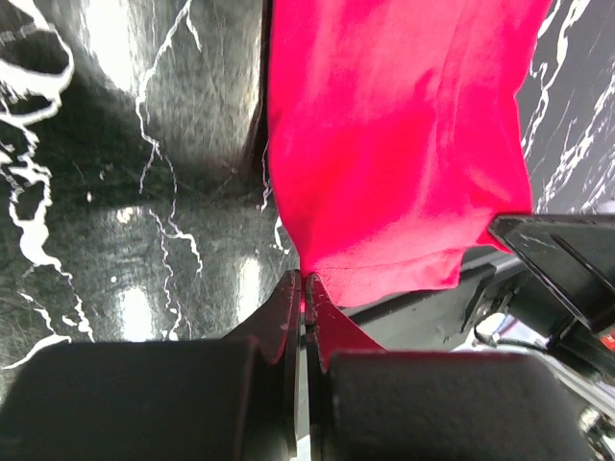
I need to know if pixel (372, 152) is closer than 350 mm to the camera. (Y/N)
Y
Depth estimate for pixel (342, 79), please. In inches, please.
approx. 6.5 in
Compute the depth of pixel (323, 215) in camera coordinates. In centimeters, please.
approx. 15.7 cm
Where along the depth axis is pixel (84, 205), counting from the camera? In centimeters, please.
approx. 13.5 cm
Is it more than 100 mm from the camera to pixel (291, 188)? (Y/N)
Y
